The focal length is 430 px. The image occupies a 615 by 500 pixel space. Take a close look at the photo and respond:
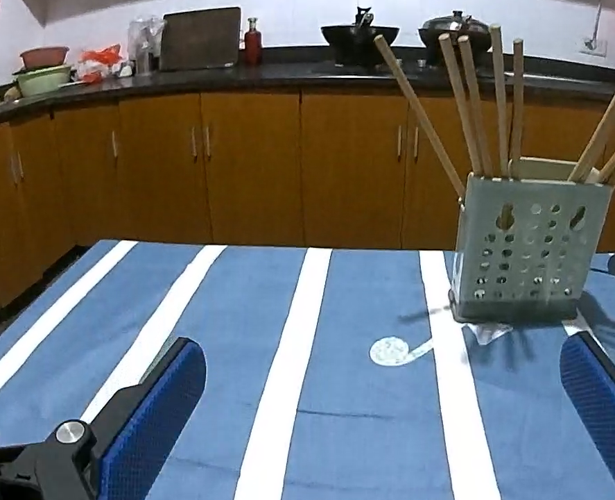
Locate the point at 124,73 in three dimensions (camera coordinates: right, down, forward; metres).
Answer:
(-1.006, -0.888, 1.986)

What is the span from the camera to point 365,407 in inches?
11.92

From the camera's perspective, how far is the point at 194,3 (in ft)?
6.166

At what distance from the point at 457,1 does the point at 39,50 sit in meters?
2.176

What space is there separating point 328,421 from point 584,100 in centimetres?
156.8

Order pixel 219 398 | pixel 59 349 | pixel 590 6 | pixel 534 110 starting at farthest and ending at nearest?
pixel 590 6 > pixel 534 110 > pixel 59 349 > pixel 219 398

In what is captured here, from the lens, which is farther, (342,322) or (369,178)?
(369,178)

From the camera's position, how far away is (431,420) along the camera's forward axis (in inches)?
11.22

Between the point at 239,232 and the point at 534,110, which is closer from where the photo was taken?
the point at 534,110

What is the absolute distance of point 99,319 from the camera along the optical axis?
0.405 meters

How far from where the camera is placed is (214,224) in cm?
173.9

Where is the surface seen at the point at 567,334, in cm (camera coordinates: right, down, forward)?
(24.4, 8.7, 35.0)

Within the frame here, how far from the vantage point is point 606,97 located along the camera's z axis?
4.127ft

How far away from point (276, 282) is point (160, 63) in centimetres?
193.3

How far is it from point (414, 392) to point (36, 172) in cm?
186.0

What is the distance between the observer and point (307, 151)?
154.5 cm

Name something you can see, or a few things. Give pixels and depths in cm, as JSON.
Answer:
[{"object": "pale green perforated utensil holder", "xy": [531, 251], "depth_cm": 34.2}, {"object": "blue-and-white striped tablecloth", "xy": [371, 460], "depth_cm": 25.9}]

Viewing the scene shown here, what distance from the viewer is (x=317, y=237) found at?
66.86 inches
